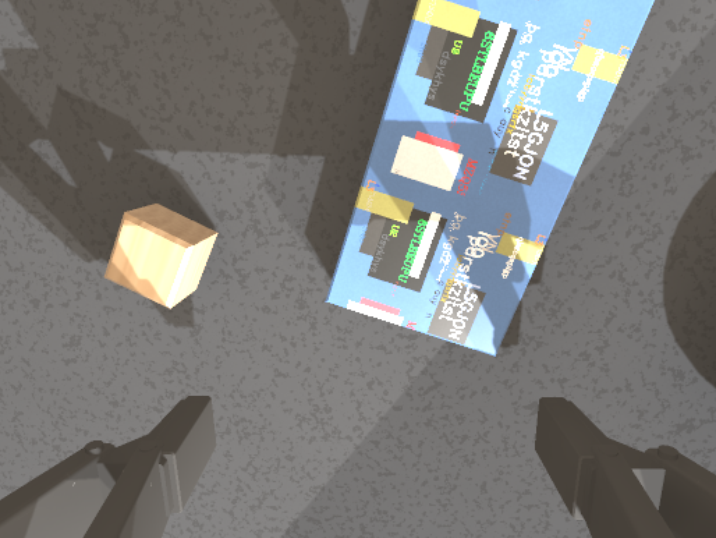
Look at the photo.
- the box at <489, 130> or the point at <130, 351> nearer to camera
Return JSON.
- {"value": "box at <489, 130>"}
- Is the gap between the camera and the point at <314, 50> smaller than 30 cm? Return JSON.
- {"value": true}
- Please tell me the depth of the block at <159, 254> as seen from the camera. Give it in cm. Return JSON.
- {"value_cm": 15.4}
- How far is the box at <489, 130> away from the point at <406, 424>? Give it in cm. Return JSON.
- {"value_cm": 11.7}
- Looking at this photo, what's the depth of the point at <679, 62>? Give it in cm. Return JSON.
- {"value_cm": 15.0}
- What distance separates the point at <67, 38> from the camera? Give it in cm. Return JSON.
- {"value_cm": 16.2}
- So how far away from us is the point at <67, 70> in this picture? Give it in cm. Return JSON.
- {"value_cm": 16.5}
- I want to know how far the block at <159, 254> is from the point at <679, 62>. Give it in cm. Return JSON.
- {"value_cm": 17.4}
